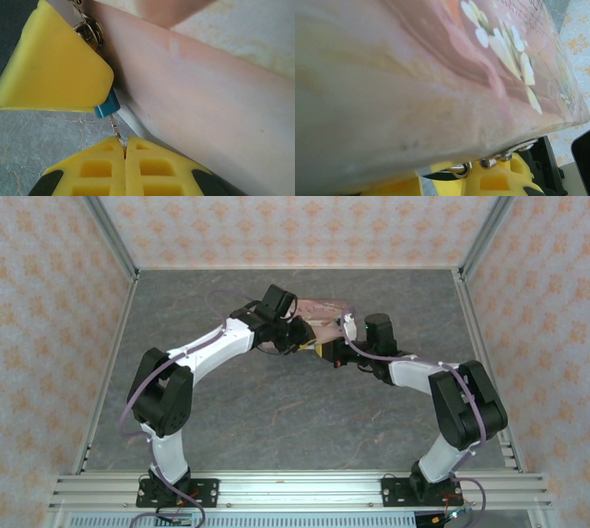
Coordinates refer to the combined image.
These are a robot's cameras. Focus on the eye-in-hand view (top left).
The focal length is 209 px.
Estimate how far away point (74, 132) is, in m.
0.278
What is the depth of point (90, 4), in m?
0.085
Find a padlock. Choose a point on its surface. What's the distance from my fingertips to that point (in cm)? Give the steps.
Where the fingertips would meet: pixel (127, 146), depth ≈ 9.3 cm
Padlock: pixel (107, 107), depth ≈ 8.5 cm
Ahead = object depth − fingertip depth = 8.5 − 9.3 = -0.8 cm
Right of the fingertips ≈ -0.8 cm
Down from the fingertips ≈ -1.9 cm
Distance = √(ahead² + right² + down²) = √((-0.8)² + (-0.8)² + (-1.9)²) = 2.2 cm
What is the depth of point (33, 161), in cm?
29.9
